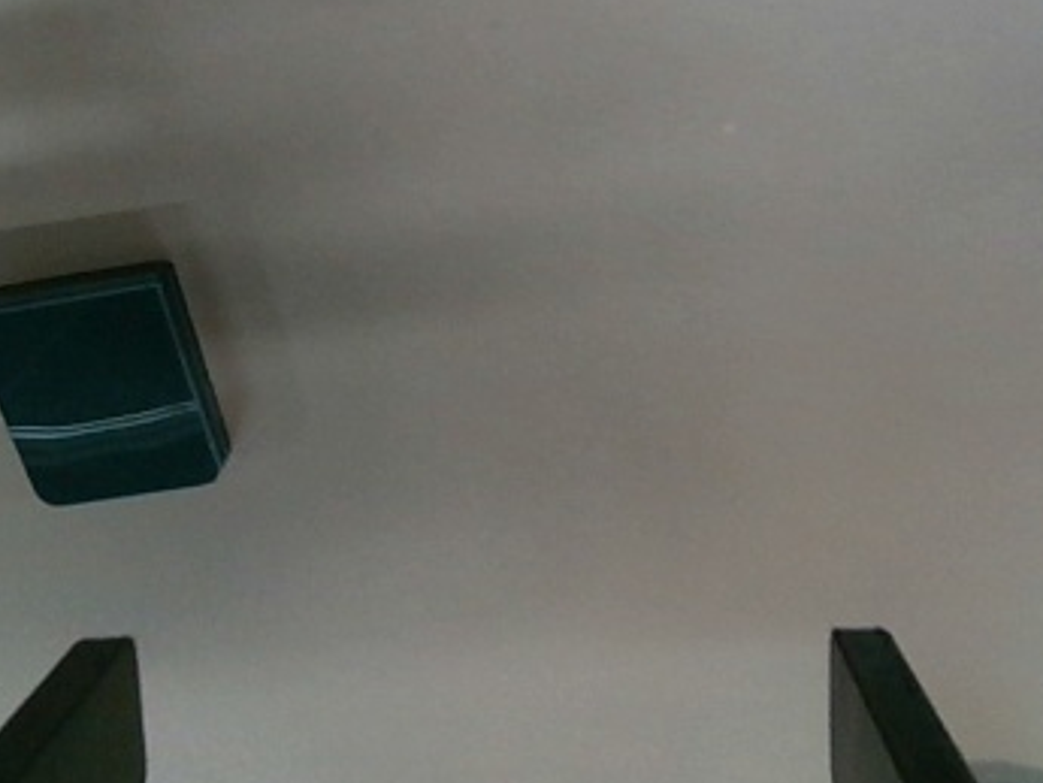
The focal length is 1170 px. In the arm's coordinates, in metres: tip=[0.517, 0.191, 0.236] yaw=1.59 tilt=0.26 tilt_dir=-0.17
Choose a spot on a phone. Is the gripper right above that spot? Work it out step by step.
Phone: pixel (98, 379)
Spot straight below the gripper: (557, 149)
Error right in the image ~ -0.158 m
Error up in the image ~ -0.076 m
Image right, in the arm's axes = (cos(yaw), sin(yaw)) = (cos(1.59), sin(1.59)) = (-0.019, 1.000)
Image up, in the arm's axes = (-sin(yaw), cos(yaw)) = (-1.000, -0.019)
Move = error right * image right + error up * image up = -0.158 * (-0.019, 1.000) + (-0.076) * (-1.000, -0.019) = (0.079, -0.157) m
New position = tip + move = (0.517, 0.191) + (0.079, -0.157) = (0.596, 0.034) m
Length of the move = sqrt(0.079**2 + (-0.157)**2) = 0.176 m
Lined up (within 0.02 m)? 0.176 >= 0.02, so no
